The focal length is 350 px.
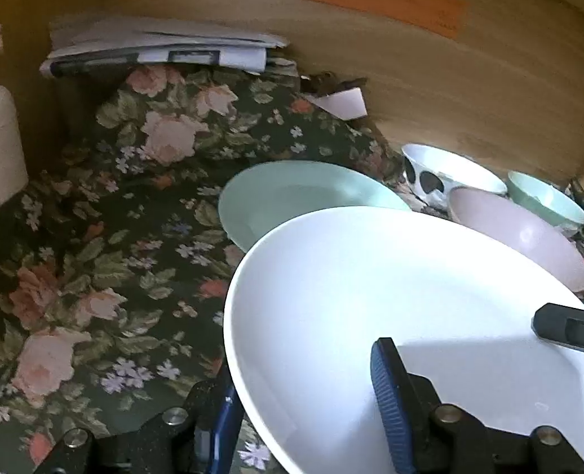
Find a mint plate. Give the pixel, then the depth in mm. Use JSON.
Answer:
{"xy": [301, 196], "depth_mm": 349}

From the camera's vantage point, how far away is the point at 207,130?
0.307 meters

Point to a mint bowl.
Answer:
[544, 199]

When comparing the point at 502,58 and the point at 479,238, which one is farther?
the point at 502,58

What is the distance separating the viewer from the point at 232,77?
29.7cm

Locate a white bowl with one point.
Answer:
(442, 174)

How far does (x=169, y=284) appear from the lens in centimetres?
23.0

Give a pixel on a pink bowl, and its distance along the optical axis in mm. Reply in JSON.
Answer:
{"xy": [521, 235], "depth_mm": 318}

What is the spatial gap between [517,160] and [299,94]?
38.2 cm

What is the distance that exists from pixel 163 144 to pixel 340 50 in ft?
0.825

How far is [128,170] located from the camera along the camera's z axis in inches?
12.21

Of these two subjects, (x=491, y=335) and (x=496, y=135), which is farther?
(x=496, y=135)

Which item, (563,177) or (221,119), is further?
(563,177)

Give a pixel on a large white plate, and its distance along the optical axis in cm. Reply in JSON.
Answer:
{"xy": [425, 325], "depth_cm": 14.9}

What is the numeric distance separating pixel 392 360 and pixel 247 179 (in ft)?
0.861

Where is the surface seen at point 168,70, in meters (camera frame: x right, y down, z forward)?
(-0.114, -0.152, 0.276)

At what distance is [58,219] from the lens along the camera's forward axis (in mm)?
251

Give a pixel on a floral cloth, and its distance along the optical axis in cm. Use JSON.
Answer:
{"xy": [86, 292], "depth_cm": 20.9}

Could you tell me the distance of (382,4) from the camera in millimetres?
351

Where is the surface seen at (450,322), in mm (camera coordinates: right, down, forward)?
(77, 41, 153)

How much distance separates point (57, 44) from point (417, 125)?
0.467 metres

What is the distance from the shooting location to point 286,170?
0.360m

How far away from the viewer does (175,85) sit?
0.920 ft
